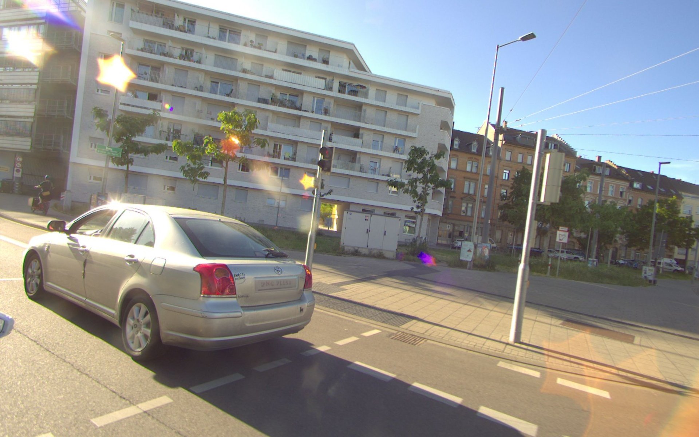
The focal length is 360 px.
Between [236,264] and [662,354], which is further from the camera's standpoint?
[662,354]

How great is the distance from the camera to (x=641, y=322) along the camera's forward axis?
31.0ft

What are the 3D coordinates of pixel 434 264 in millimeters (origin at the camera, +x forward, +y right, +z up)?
(17696, 4085, -1697)

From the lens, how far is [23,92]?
36.9 meters

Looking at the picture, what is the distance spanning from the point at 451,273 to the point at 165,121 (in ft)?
116

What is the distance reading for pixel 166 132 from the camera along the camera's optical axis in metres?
38.0

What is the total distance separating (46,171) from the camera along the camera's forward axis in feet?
142

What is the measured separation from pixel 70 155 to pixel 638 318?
45.5 metres

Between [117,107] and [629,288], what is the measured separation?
45.2 metres

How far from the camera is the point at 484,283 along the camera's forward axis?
12944 millimetres

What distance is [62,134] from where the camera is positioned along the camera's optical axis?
39.2m

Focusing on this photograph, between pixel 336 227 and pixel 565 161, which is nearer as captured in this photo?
pixel 565 161

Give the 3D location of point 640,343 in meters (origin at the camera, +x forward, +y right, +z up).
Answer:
(7.13, 5.75, -2.21)

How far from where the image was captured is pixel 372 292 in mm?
8725

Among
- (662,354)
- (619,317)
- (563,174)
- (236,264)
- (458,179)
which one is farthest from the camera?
(458,179)

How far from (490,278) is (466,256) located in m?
2.33

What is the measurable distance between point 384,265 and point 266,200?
29.1 meters

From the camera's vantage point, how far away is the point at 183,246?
3451mm

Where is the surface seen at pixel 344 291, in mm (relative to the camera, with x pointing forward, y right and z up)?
(8516, -156, -1447)

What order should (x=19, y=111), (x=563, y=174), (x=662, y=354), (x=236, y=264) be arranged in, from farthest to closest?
(x=19, y=111), (x=662, y=354), (x=563, y=174), (x=236, y=264)

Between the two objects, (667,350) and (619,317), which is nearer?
(667,350)

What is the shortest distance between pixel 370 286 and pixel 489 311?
3014mm

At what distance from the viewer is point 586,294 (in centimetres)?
1363
